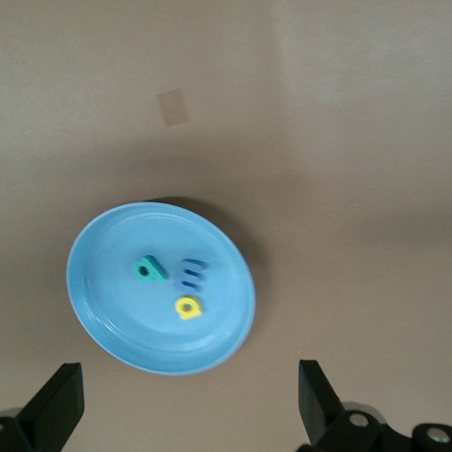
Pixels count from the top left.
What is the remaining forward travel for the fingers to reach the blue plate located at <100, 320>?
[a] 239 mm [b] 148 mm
a
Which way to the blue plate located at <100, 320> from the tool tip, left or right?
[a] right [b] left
b
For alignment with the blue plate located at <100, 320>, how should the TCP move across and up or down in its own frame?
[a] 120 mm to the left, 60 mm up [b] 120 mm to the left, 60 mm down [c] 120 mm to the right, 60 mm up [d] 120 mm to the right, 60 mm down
b
